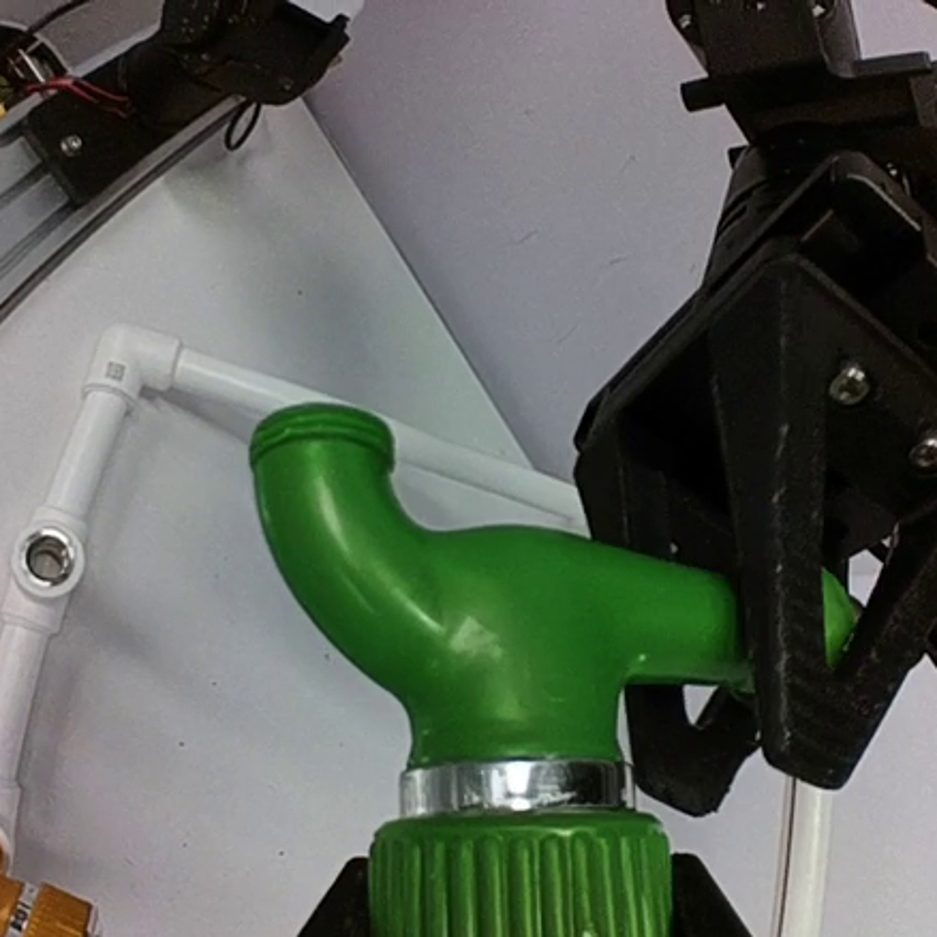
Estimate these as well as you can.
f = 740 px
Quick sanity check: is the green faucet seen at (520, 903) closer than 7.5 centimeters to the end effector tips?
Yep.
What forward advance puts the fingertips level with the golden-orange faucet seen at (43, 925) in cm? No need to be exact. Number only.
5
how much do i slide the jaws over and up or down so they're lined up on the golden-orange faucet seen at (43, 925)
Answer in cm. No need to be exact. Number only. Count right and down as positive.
[-18, 14]
